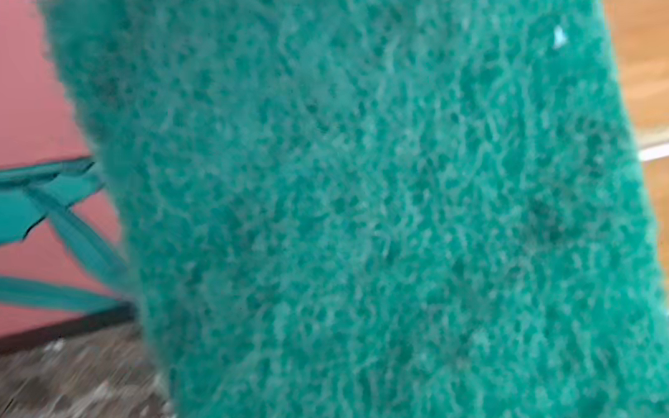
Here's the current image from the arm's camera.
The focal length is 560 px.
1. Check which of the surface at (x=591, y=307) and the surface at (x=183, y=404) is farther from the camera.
the surface at (x=183, y=404)
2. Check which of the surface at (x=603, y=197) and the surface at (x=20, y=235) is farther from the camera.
the surface at (x=20, y=235)
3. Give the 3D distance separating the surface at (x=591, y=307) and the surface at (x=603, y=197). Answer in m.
0.013 metres
